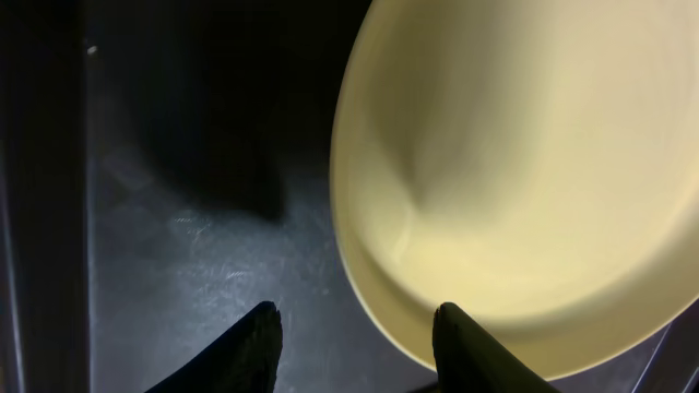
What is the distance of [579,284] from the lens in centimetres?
15.5

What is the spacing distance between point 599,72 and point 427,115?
67 millimetres

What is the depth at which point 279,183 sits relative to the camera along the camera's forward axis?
113 millimetres

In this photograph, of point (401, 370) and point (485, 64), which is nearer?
point (485, 64)

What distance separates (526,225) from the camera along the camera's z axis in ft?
0.458

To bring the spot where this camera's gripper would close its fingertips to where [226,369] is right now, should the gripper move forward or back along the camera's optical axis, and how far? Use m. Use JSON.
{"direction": "back", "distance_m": 0.036}

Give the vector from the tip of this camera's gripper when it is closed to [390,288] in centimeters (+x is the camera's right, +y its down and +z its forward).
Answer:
(1.5, -0.1, 3.3)

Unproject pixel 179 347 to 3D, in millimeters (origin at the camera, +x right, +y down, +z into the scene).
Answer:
(-61, 53, 124)

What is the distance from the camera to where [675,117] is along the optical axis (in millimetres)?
139

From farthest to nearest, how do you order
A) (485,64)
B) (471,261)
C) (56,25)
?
(471,261)
(485,64)
(56,25)

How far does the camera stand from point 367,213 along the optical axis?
121mm

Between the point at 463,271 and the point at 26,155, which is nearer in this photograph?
the point at 26,155

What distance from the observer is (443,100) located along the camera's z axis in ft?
0.380

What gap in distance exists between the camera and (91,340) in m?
0.115

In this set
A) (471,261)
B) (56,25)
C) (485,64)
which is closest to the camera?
(56,25)

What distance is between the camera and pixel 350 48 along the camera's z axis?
0.340ft

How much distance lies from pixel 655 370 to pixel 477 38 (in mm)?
215

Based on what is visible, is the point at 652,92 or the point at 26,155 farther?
the point at 652,92

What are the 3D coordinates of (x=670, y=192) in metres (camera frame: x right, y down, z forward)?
(0.137, -0.002, 0.151)

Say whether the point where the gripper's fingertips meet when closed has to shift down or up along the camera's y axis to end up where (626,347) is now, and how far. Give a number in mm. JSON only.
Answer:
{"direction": "down", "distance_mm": 32}

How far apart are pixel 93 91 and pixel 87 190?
0.092 feet

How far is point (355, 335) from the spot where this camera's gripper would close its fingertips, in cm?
5.1

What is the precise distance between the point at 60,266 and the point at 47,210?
0.060 ft

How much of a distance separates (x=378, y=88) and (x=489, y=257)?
0.080m

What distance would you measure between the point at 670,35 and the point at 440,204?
3.96 inches

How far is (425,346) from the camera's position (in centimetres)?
12.7

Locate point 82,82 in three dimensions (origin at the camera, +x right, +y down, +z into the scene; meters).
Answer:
(-0.070, -0.030, 0.091)
